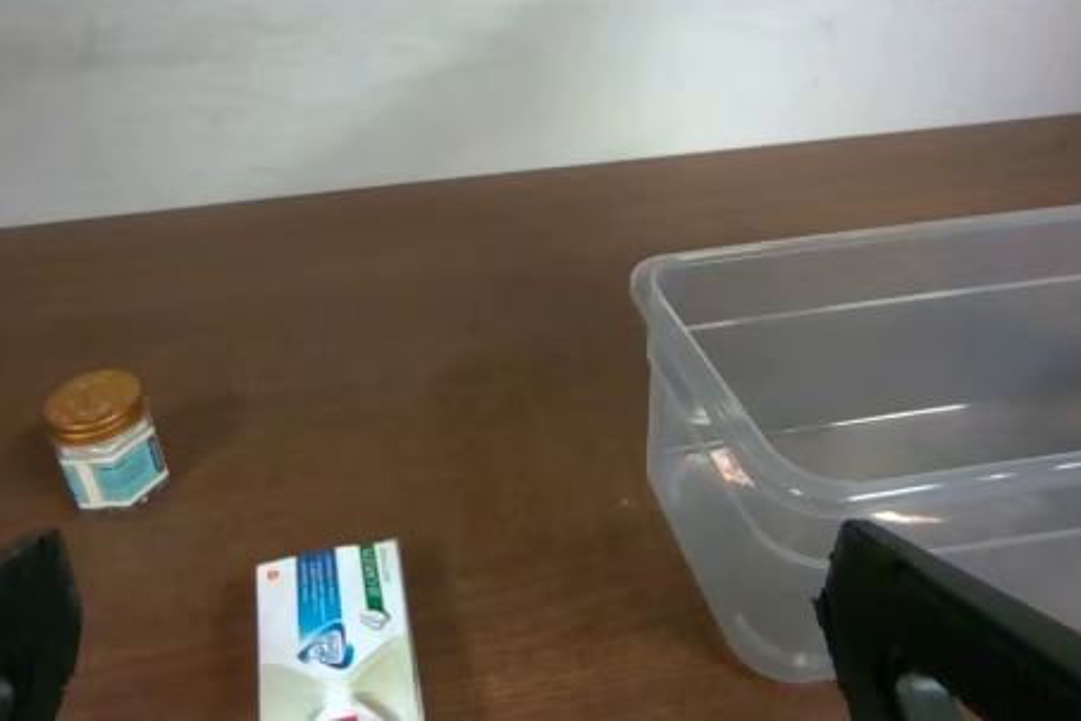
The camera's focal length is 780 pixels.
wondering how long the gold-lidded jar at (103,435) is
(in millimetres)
Approximately 57 millimeters.
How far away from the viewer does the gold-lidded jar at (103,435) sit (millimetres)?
Approximately 310 millimeters.
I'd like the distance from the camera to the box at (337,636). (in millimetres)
Approximately 245 millimeters.
